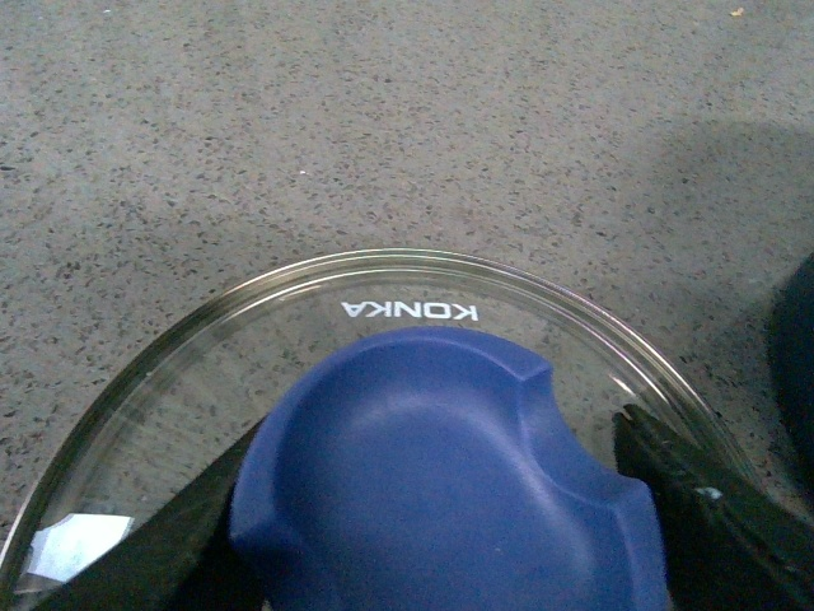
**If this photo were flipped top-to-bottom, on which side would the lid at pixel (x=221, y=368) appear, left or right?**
left

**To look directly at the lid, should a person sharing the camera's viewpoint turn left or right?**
left

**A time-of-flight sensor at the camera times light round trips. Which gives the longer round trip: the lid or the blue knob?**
the lid

